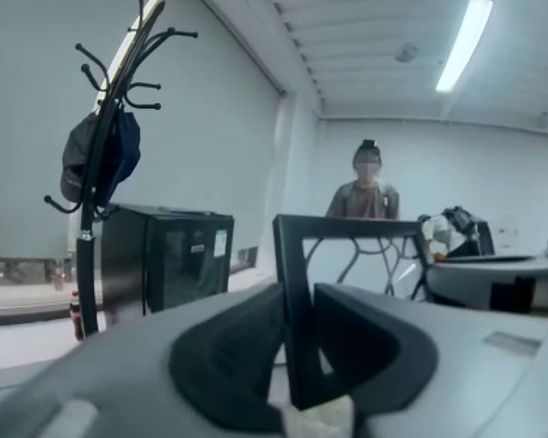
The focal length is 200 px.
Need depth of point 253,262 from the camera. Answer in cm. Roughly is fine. Around 210 cm.
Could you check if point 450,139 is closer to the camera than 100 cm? Nope.
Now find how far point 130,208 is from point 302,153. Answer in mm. It comes to 2070 mm.
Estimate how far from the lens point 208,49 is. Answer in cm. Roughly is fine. Its depth is about 103 cm.
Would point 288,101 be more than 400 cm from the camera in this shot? Nope.
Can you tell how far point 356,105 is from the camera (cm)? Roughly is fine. About 237 cm from the camera.
